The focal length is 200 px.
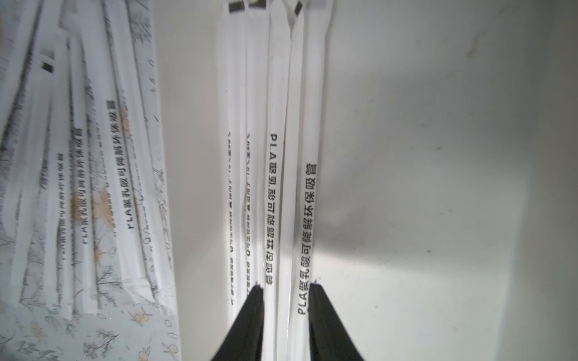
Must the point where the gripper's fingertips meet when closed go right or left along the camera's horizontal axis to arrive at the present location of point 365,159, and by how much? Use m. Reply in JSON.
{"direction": "right", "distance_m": 0.044}

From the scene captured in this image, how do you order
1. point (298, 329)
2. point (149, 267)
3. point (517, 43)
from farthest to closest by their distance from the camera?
point (149, 267)
point (298, 329)
point (517, 43)

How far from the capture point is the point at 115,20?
141 mm

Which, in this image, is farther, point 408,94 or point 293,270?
point 293,270

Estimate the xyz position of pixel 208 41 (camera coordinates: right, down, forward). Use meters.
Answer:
(-0.044, -0.074, 0.117)

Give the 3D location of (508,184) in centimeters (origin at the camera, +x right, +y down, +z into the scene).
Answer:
(11.2, 0.2, 10.1)

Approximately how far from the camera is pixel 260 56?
0.115 m

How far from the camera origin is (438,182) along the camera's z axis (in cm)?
10.8

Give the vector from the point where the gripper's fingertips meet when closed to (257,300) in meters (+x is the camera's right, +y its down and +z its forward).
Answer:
(-0.012, -0.006, -0.014)

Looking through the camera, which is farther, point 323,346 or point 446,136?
point 446,136

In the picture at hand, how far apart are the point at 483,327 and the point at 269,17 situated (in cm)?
20.0

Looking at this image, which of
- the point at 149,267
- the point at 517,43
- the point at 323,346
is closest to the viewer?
the point at 323,346

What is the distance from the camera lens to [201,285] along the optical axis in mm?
123

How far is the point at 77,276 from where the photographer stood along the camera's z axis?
0.612 ft

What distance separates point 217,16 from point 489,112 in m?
0.152

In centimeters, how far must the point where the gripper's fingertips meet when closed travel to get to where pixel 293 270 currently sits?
3.8

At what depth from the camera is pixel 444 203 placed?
0.357ft

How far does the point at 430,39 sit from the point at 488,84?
0.034 meters

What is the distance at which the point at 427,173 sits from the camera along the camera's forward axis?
0.355ft

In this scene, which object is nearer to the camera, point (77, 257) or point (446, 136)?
point (446, 136)

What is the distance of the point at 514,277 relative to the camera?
0.107 metres

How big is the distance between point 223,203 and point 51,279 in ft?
0.685

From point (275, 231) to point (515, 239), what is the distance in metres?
0.128

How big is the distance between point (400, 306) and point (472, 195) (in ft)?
0.231

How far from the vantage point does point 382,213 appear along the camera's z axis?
11.6cm

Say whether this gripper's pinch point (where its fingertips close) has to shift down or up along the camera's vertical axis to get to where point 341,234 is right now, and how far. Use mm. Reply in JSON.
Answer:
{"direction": "up", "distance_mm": 20}

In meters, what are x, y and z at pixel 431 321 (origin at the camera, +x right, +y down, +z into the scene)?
(0.085, 0.077, 0.119)
